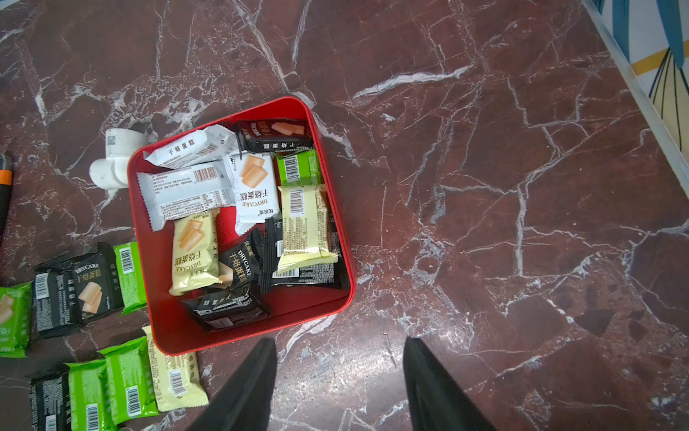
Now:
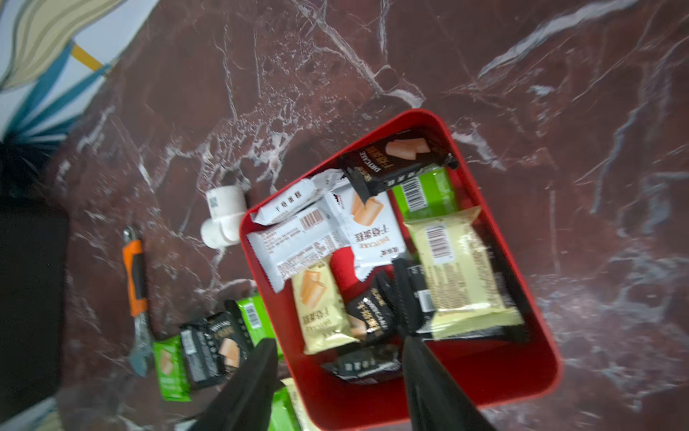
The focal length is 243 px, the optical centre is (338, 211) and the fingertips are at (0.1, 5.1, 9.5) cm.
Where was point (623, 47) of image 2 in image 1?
[433, 104]
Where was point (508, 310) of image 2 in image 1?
[331, 254]
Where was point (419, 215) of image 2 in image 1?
[292, 184]
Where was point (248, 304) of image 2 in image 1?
[125, 248]
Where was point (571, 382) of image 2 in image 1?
[380, 326]
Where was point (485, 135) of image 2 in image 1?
[351, 139]
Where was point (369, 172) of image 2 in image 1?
[250, 134]
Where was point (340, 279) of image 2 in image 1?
[221, 233]
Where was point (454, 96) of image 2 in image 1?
[336, 107]
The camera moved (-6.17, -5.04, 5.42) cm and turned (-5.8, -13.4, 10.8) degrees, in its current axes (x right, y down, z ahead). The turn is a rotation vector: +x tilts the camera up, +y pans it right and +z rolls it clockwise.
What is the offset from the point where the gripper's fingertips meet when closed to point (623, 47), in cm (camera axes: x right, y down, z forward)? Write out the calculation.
Same point in image 1: (433, 104)
Lens distortion: small
Without the rotation = (433, 104) rotated by (5.8, 13.4, -10.8) degrees = (485, 32)
Parallax in x = 485 - 623 = -138 px
Pixels from centre = 485 - 338 = 147 px
Depth = (focal length · move right - pixels from centre · move ahead) / parallax = (243 · (-6.17) - 147 · 5.42) / (-138) = (-1499.31 - 796.74) / (-138) = -2296.05 / (-138) = 16.6 cm
Right of the camera ≈ 19.7 cm
Down from the camera ≈ -10.5 cm
Offset = (right, down, depth) - fingertips = (19.7, -10.5, 16.6) - (0.1, 5.1, 9.5) = (19.6, -15.6, 7.1) cm
Between the fingers? no
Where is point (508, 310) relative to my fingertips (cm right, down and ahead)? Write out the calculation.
Same point in image 1: (331, 254)
Lens distortion: small
Without the rotation = (331, 254) rotated by (5.8, 13.4, -10.8) degrees = (394, 225)
Parallax in x = 394 - 508 = -114 px
Pixels from centre = 394 - 338 = 56 px
Depth = (focal length · move right - pixels from centre · move ahead) / parallax = (243 · (-6.17) - 56 · 5.42) / (-114) = (-1499.31 - 303.52) / (-114) = -1802.83 / (-114) = 15.8 cm
Right of the camera ≈ 11.1 cm
Down from the camera ≈ 6.0 cm
Offset = (right, down, depth) - fingertips = (11.1, 6.0, 15.8) - (0.1, 5.1, 9.5) = (11.0, 0.9, 6.3) cm
Between the fingers? no
